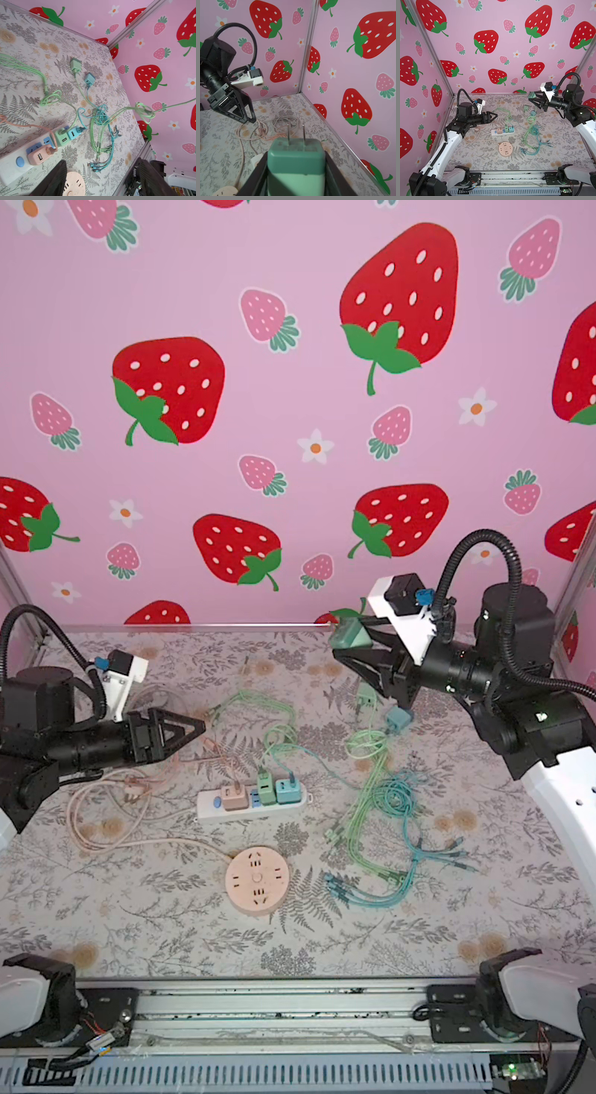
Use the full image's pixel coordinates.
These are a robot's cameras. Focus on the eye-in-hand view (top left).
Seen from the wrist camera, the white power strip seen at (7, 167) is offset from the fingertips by 19 cm to the left.
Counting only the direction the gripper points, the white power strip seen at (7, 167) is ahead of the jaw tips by 8 cm.
